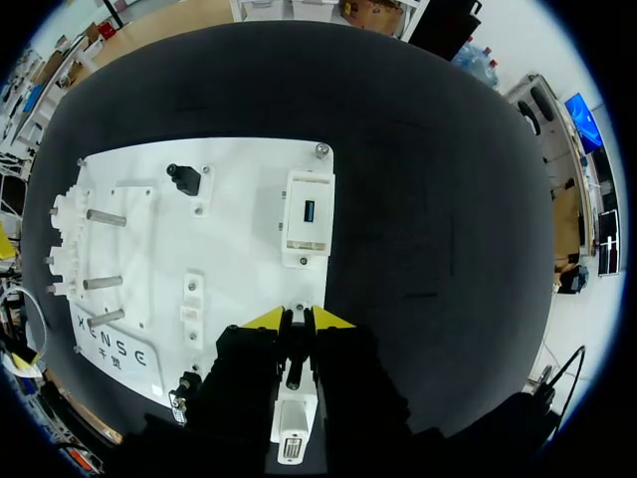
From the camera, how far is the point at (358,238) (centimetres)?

The depth is 15.1 centimetres.

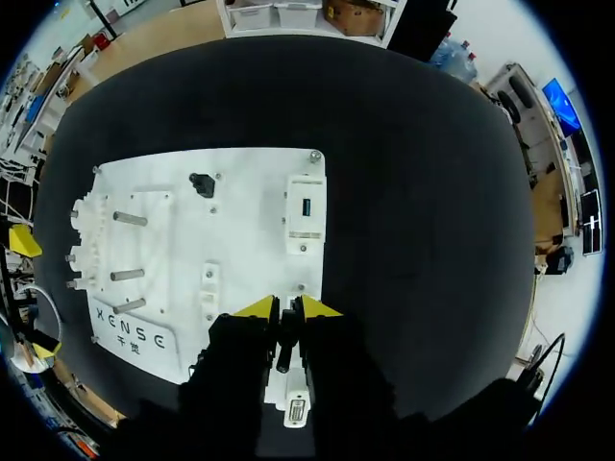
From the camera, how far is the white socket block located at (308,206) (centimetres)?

The depth is 14.1 centimetres.

